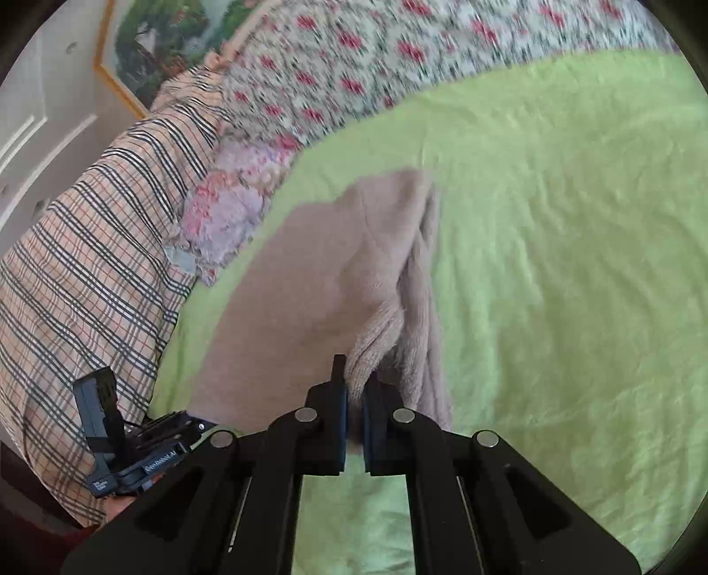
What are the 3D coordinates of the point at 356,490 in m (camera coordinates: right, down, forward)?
(0.003, 0.126, 0.144)

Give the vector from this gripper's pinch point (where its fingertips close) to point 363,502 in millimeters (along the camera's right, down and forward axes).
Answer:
(7, 94, 7)

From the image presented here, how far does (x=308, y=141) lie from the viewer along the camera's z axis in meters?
0.613

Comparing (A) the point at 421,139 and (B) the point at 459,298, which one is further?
(A) the point at 421,139

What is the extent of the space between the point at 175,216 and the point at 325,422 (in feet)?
2.466

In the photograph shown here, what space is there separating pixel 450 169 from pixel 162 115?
0.792 metres

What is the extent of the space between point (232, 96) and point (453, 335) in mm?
783

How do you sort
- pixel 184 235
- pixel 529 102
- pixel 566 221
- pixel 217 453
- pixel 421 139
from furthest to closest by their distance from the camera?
pixel 184 235
pixel 421 139
pixel 529 102
pixel 566 221
pixel 217 453

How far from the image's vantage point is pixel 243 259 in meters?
0.545

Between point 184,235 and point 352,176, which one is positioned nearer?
point 352,176

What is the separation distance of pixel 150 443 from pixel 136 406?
360mm

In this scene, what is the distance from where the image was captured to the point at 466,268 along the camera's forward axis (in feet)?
0.689

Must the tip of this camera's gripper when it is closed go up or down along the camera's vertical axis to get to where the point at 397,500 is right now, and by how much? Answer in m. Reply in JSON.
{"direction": "down", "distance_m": 0.088}

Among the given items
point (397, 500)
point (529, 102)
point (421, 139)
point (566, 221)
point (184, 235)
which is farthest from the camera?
point (184, 235)

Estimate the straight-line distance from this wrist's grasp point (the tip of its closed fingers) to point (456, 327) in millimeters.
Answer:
92

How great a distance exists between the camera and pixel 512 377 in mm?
139

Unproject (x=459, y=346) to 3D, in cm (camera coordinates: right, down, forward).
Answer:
(7.3, 3.5, 17.2)

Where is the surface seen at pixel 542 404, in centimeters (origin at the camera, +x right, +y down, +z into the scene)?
(10.4, 6.0, 11.3)

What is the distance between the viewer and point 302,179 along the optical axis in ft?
1.832

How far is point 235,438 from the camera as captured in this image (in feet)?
0.225

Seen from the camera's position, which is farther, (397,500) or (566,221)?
(566,221)

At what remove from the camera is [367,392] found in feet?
0.305

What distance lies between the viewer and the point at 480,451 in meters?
0.061

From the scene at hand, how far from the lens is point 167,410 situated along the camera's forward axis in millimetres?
371

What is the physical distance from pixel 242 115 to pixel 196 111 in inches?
5.77

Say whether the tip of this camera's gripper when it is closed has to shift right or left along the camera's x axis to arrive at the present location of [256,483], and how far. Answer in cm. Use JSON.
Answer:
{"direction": "left", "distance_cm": 2.4}

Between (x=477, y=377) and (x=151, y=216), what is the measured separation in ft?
2.478
